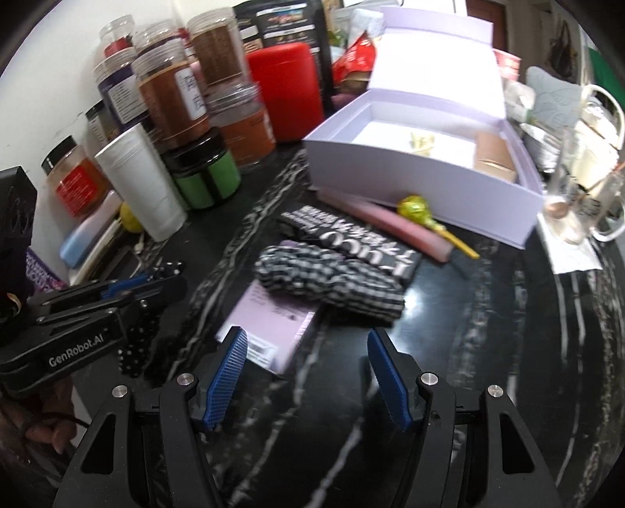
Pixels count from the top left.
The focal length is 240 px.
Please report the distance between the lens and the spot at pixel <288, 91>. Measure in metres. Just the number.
0.259
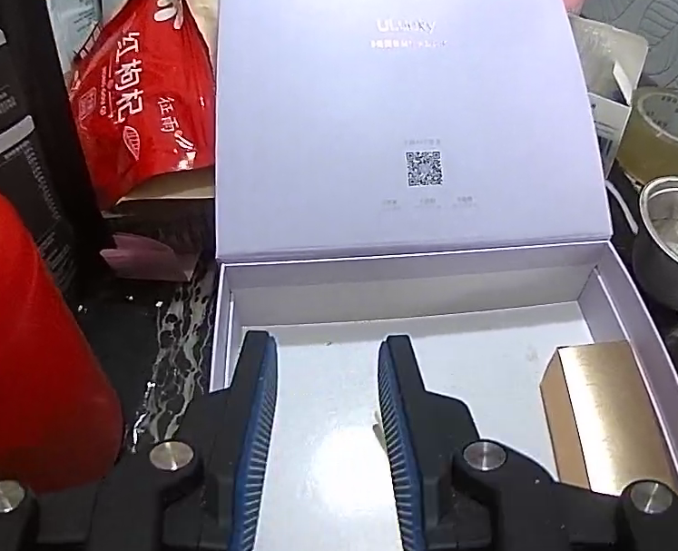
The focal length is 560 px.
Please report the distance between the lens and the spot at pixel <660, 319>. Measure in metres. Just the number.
0.328
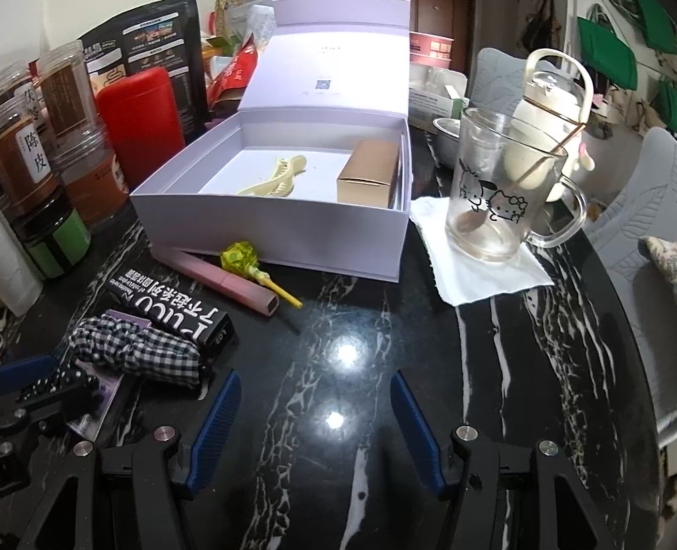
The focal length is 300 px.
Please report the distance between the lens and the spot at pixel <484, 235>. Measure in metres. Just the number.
0.209
